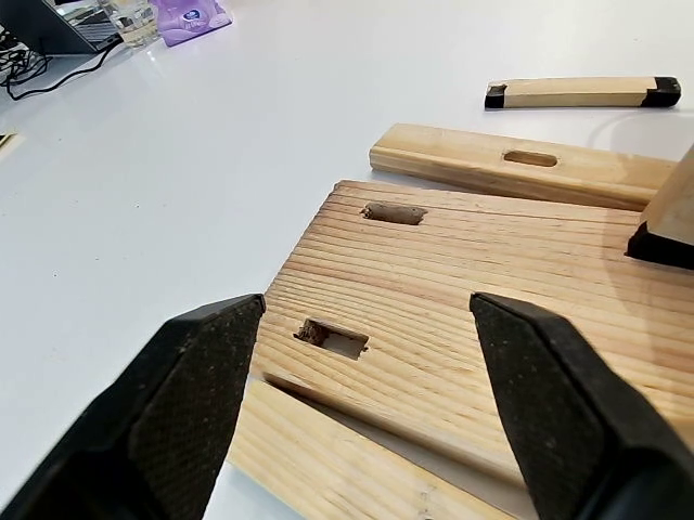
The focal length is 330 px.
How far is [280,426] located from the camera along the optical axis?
140 mm

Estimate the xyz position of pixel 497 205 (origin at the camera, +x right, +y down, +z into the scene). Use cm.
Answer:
(7.9, -4.2, 18.4)

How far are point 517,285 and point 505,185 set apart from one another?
80 millimetres

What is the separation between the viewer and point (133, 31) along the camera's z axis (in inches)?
22.29

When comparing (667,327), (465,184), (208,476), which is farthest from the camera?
(465,184)

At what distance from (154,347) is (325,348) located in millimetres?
104

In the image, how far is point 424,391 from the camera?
133mm

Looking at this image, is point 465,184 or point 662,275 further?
point 465,184

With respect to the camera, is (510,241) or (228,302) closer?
(228,302)

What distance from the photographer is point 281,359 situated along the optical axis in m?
0.16

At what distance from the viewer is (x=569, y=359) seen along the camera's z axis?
5.9cm

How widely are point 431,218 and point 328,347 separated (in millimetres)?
94

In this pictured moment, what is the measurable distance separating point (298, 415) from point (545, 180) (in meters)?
0.18

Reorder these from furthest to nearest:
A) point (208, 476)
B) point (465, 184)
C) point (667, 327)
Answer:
point (465, 184) → point (667, 327) → point (208, 476)

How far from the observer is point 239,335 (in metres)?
0.09

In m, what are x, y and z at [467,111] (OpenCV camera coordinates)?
(0.095, -0.143, 0.278)

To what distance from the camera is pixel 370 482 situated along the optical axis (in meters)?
0.12

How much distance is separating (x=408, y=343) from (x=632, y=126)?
0.774 feet

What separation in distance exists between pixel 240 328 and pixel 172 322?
0.061 feet

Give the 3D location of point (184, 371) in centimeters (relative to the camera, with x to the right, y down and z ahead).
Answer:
(-3.1, 1.7, 6.0)

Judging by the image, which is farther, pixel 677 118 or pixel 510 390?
pixel 677 118

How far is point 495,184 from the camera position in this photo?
205 millimetres

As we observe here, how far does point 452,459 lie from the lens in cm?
12.4
